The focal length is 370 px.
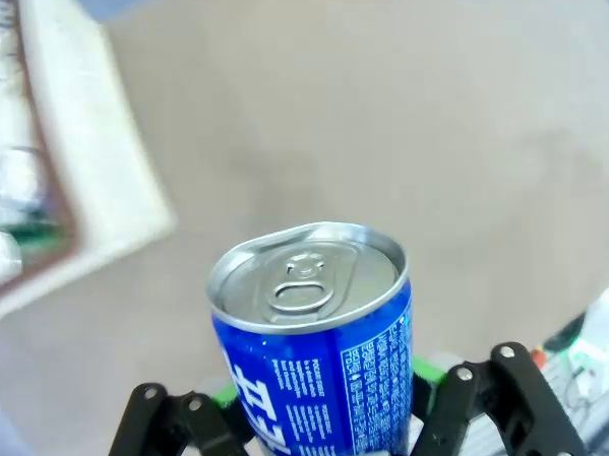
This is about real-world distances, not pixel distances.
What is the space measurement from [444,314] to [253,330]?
1.260ft

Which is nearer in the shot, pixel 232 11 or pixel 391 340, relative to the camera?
pixel 391 340

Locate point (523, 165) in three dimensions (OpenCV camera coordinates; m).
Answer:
(0.279, -0.082, 0.411)

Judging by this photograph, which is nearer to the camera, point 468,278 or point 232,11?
point 232,11

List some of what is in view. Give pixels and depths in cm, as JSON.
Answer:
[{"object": "can", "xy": [316, 349], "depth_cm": 7.9}]

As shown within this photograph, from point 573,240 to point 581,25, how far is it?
354 mm

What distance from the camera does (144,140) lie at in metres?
0.355

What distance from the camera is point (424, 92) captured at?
0.388 meters

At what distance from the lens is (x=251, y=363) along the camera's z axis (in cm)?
8.4

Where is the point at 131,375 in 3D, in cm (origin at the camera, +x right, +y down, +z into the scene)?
(-20.2, 17.0, 37.3)

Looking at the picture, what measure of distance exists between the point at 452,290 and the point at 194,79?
14.84 inches

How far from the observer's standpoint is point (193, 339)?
0.379 metres

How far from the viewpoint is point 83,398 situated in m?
0.368

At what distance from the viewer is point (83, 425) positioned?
1.211ft

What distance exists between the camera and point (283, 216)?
1.248 ft

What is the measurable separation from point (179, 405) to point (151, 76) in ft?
1.168

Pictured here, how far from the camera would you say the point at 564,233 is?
428 millimetres
